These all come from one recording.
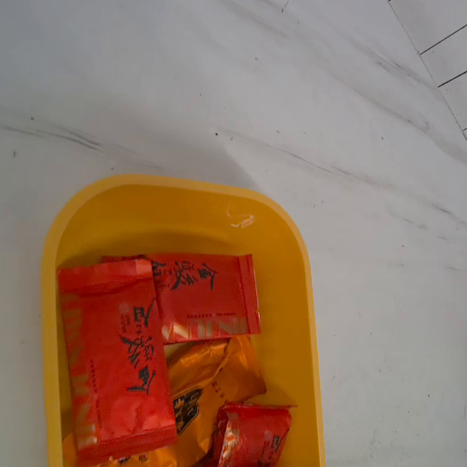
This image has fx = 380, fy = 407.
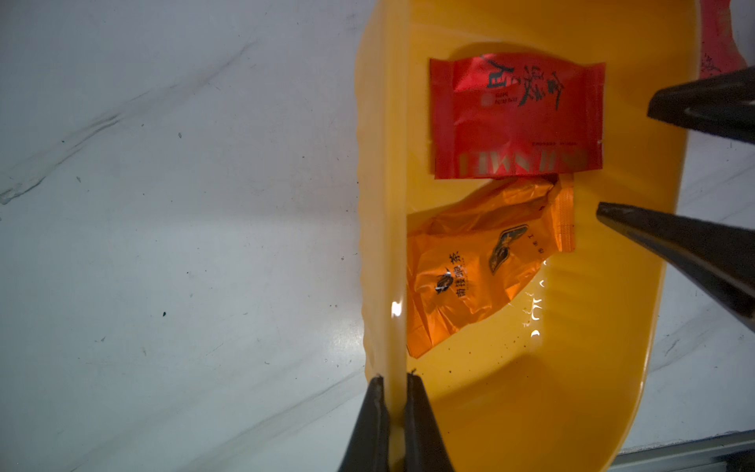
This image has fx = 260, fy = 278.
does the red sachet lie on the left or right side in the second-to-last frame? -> left
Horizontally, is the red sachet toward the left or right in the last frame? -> right
